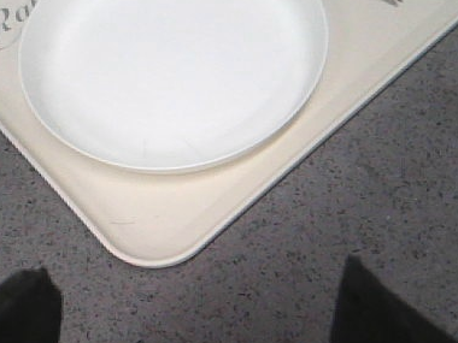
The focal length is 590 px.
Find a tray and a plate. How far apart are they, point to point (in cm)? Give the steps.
Tray: at (153, 220), depth ≈ 31.6 cm
Plate: at (175, 48), depth ≈ 37.0 cm
Gap in the image plane ≈ 10.5 cm
Depth gap = 37.0 − 31.6 = 5.4 cm
Distance = √(gap in the image plane² + depth gap²) = √(10.5² + 5.4²) = 11.8 cm
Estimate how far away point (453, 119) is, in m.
0.329
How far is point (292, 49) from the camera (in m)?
0.358
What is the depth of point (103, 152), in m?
0.334
